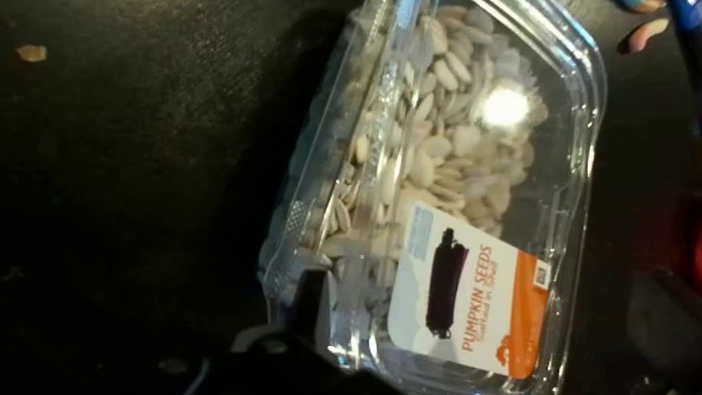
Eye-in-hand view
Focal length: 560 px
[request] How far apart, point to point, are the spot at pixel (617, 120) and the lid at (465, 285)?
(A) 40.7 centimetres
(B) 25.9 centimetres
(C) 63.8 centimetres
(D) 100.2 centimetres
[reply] B
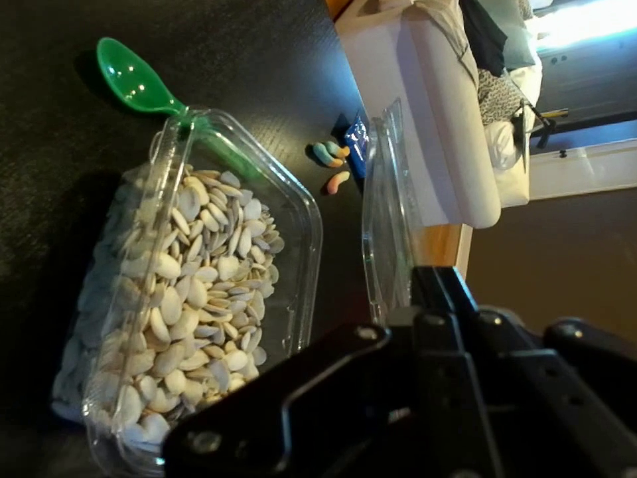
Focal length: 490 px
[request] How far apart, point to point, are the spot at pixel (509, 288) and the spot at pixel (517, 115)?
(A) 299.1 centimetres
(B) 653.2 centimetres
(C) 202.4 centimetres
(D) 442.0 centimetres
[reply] C
